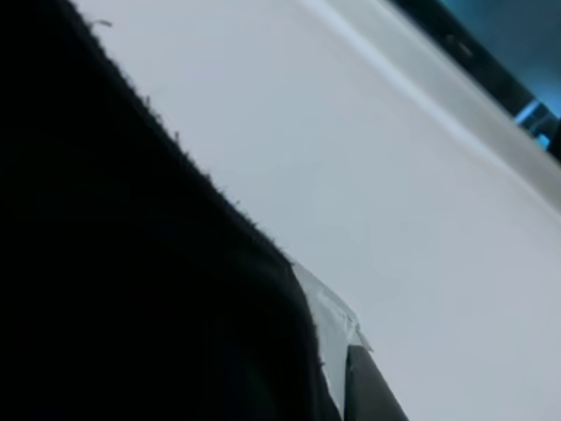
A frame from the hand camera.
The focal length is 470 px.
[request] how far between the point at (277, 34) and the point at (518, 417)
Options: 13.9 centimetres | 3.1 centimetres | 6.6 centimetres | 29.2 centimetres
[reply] 29.2 centimetres
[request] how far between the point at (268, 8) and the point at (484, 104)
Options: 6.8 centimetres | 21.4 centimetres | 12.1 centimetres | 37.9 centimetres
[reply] 12.1 centimetres
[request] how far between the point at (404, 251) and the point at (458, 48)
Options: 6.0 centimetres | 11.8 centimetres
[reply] 11.8 centimetres
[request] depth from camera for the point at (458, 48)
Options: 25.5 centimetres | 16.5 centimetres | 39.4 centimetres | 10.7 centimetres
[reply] 25.5 centimetres
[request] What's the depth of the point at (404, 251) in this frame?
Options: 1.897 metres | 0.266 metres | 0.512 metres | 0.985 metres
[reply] 0.266 metres
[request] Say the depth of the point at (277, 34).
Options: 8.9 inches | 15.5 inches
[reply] 8.9 inches
